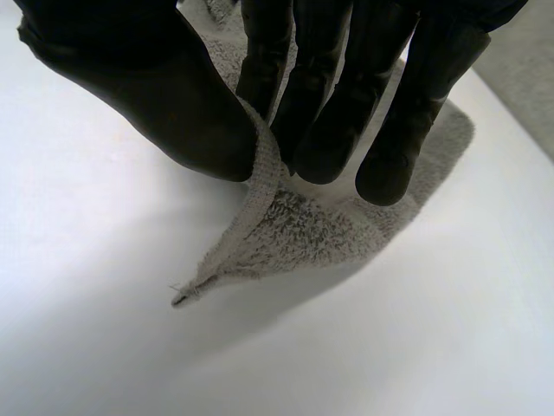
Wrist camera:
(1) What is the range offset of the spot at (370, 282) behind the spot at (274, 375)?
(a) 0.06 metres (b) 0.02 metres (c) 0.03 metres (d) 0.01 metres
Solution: (a)
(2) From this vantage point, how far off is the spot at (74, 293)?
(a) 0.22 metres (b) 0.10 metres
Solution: (a)
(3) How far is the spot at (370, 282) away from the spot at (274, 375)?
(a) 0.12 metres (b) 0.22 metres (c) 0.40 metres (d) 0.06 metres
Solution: (a)
